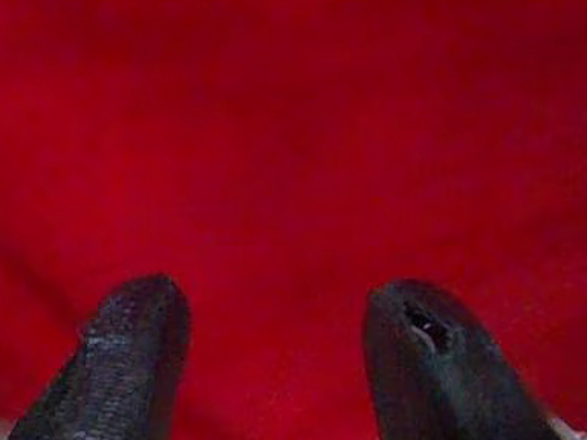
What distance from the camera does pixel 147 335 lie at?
2.73 inches

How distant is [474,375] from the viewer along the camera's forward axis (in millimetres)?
68

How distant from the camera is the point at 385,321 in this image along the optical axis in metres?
0.083

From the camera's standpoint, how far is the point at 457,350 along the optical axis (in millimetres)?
71

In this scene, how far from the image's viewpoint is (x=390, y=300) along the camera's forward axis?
81 millimetres

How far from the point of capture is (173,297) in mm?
79

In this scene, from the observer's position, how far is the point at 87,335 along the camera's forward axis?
70 mm

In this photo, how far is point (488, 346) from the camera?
71mm
